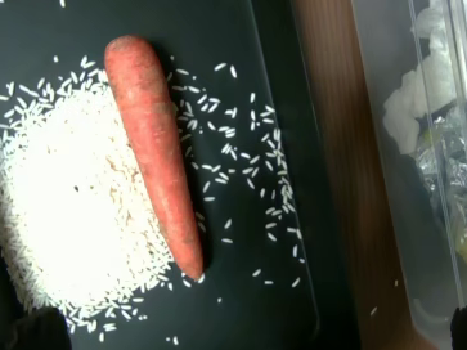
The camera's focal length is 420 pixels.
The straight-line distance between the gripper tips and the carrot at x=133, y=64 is 17 centimetres.
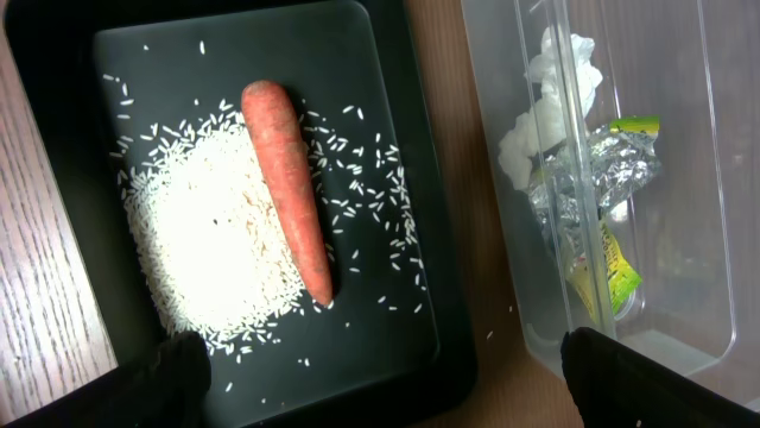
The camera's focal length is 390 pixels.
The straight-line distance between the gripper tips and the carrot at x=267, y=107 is 17 centimetres.
